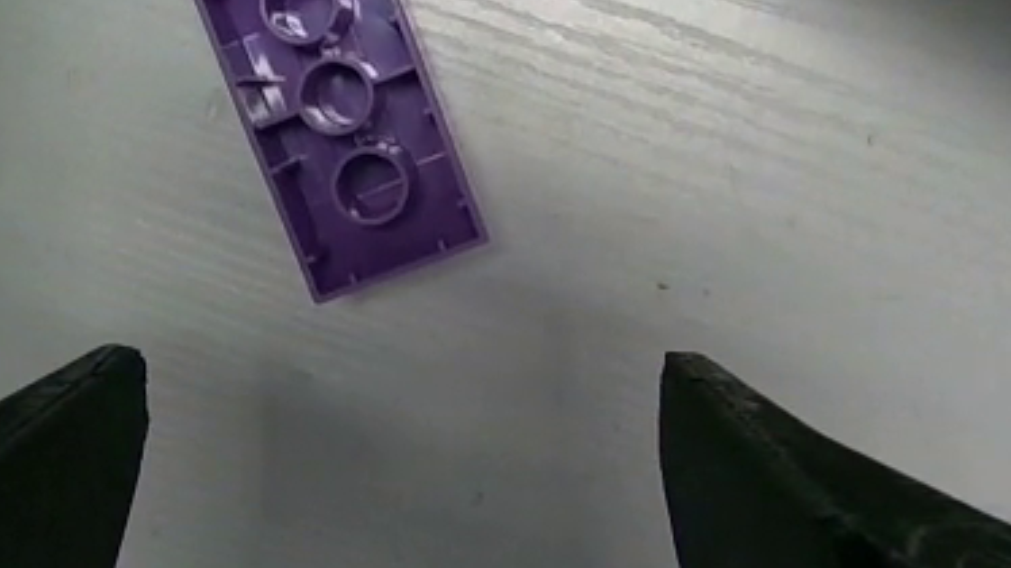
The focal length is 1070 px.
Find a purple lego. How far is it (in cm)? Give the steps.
Pixel: (301, 6)
Opposite edges: (246, 125), (422, 57)
Size in the image = sqrt((422 - 246)^2 + (125 - 57)^2) = 189 px
True size: about 3.2 cm
Distance = focal length * true size / size in the image = 1070 * 3.2 / 189 = 18.1 cm
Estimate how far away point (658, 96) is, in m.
0.195
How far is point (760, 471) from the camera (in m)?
0.100
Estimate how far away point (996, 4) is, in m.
0.189
